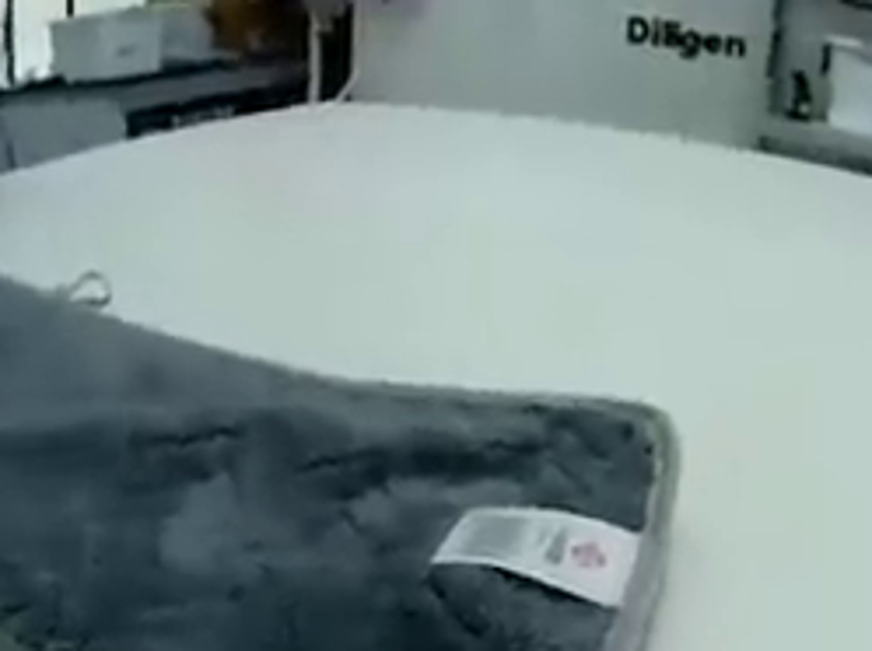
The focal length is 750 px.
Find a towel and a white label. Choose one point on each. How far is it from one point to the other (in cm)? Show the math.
Towel: pixel (215, 537), depth ≈ 20.4 cm
White label: pixel (537, 547), depth ≈ 19.4 cm
Difference across the image ≈ 9.4 cm
Depth difference = 20.4 − 19.4 = 1.0 cm
Total distance = √(difference across the image² + depth difference²) = √(9.4² + 1.0²) = 9.5 cm
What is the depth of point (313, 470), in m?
0.23
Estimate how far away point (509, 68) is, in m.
2.72
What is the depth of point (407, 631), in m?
0.17
